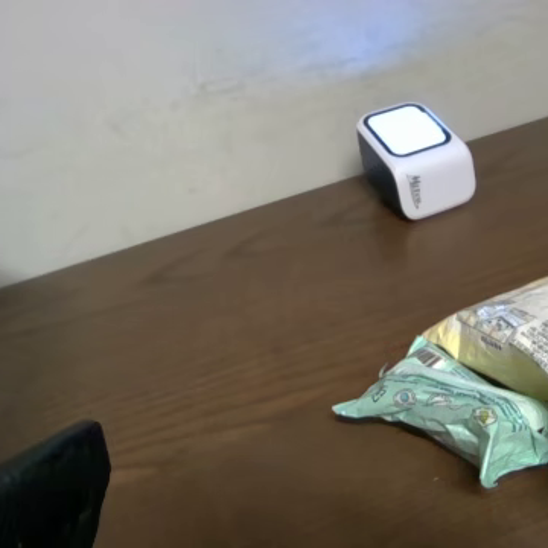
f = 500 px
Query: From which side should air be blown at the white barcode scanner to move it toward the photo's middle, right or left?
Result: right
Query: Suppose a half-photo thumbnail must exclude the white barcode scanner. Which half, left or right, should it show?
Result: left
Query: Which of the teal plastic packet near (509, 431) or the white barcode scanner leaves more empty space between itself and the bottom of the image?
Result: the white barcode scanner
